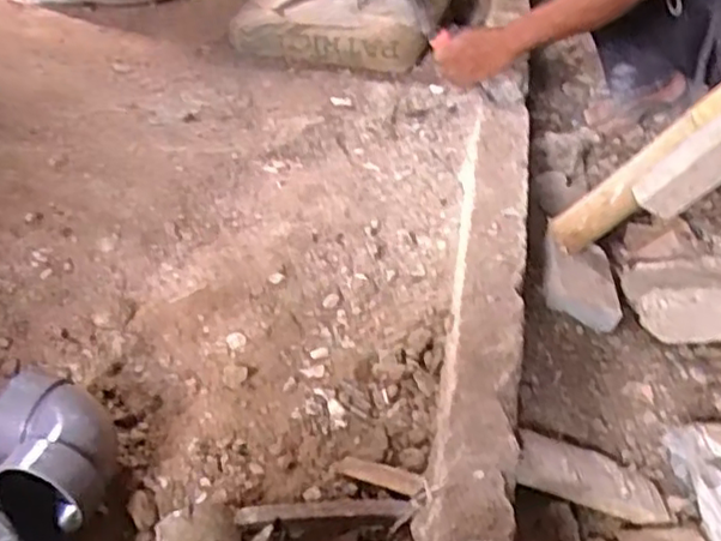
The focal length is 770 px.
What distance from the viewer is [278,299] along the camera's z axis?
1.04 m

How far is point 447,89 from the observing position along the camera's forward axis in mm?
1481

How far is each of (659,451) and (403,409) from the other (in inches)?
12.70

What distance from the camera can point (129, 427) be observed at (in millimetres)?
875

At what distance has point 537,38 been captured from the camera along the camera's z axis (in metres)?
1.31

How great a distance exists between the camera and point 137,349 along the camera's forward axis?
0.98 meters

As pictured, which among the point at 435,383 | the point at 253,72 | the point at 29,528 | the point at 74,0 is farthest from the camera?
the point at 74,0

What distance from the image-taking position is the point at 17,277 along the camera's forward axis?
3.470ft

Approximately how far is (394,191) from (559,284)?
1.099ft

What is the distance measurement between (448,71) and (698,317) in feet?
2.19

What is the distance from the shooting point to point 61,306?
1.04 meters

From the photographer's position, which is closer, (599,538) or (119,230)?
(599,538)

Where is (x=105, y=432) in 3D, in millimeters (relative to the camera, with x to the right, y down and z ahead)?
(-265, 168, 826)

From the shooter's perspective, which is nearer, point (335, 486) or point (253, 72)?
point (335, 486)

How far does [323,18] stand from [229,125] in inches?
14.97

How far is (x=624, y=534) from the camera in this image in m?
0.82

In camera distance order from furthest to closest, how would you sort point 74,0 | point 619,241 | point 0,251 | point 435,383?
point 74,0
point 619,241
point 0,251
point 435,383

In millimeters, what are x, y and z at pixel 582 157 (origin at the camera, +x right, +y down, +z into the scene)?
(416, -211, 1426)

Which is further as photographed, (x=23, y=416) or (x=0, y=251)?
(x=0, y=251)

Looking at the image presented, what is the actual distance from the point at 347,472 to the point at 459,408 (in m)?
0.14

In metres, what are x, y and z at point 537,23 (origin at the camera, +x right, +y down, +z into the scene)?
(0.304, -0.424, 1.305)

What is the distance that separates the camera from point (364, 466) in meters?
0.85

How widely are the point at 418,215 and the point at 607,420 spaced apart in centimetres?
44.8
